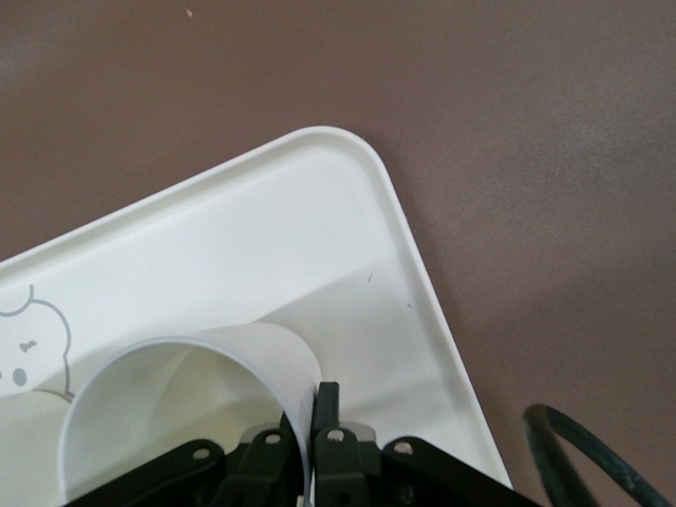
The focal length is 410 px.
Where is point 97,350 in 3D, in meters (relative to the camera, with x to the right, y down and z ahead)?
(-0.127, 0.050, 0.212)

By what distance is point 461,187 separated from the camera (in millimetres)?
193

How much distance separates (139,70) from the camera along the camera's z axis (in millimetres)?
217

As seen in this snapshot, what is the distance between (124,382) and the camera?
14.9cm

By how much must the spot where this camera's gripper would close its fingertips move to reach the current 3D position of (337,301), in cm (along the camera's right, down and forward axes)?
(0.9, -3.8, 3.2)

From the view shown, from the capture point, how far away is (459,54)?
0.195 meters

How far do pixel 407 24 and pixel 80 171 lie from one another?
187 mm

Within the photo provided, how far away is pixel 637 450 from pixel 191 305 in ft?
0.709

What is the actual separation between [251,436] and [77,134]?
0.193 m

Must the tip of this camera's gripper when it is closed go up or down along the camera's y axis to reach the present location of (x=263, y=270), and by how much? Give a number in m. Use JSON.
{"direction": "up", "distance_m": 0.052}

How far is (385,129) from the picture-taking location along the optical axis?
19.9 cm

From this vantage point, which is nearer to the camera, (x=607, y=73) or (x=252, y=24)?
(x=607, y=73)

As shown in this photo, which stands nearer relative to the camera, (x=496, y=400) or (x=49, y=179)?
(x=496, y=400)

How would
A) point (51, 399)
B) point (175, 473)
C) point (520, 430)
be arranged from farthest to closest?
point (51, 399)
point (520, 430)
point (175, 473)

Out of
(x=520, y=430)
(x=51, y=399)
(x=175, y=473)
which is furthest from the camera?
(x=51, y=399)

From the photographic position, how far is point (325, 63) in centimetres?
20.4

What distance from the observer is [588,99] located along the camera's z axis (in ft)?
0.611

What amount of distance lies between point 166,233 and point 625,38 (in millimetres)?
238

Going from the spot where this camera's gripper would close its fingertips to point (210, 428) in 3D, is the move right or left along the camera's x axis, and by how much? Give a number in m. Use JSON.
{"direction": "left", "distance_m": 0.050}

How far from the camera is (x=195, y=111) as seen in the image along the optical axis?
21.2 centimetres

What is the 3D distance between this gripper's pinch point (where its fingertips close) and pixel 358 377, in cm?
3.6

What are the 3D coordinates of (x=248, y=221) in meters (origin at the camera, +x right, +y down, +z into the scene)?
(-0.045, -0.017, 0.203)

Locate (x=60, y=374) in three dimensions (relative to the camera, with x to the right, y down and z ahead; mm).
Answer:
(-148, 63, 214)

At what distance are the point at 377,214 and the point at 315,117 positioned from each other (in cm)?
5.9

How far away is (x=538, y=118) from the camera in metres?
0.189

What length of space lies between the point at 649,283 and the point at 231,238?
0.194 meters

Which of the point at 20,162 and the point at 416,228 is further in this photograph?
the point at 20,162
